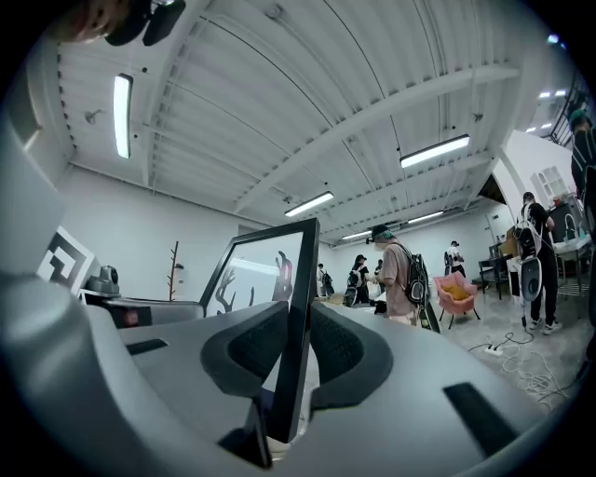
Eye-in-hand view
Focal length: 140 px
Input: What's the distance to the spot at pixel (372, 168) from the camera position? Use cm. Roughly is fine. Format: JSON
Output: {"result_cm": 216}
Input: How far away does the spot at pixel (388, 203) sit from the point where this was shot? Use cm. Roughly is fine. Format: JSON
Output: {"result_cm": 325}
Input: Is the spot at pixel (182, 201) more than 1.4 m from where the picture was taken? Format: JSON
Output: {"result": true}
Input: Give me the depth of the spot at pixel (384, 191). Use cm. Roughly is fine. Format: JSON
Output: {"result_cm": 269}
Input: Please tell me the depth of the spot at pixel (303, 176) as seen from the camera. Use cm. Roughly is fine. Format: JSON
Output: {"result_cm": 236}
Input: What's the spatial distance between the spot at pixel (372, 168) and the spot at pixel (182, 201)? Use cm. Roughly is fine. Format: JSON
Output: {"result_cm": 370}
